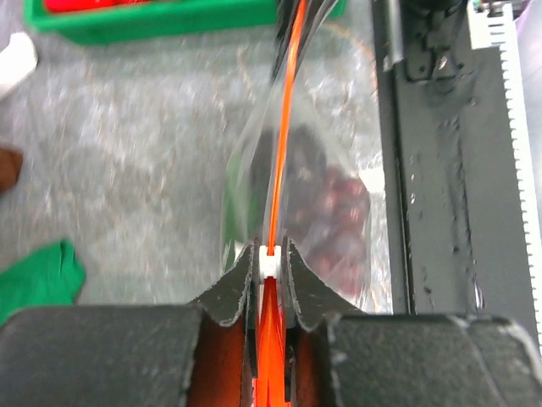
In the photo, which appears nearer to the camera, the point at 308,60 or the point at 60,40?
the point at 308,60

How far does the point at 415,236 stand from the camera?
0.35 meters

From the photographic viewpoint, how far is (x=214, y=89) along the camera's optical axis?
1.299 ft

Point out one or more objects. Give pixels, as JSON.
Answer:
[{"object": "zipper", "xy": [284, 127]}]

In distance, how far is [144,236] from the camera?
15.18 inches

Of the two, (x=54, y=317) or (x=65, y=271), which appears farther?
(x=65, y=271)

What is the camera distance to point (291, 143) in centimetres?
38.1

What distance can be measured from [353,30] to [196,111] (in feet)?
0.67

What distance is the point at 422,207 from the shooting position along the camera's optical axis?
1.150 feet

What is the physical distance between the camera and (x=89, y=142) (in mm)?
409

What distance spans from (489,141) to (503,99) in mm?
48

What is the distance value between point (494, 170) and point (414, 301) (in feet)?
0.52

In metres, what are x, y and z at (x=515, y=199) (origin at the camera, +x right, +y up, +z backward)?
(0.245, 0.005, -0.337)

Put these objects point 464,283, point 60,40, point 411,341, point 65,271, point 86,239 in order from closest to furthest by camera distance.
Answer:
point 411,341 < point 464,283 < point 65,271 < point 86,239 < point 60,40

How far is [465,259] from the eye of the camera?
338mm

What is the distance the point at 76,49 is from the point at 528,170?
554 millimetres

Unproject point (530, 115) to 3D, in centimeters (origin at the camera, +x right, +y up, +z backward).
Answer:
(26.9, 9.4, -34.7)

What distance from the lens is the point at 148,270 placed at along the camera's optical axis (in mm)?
380
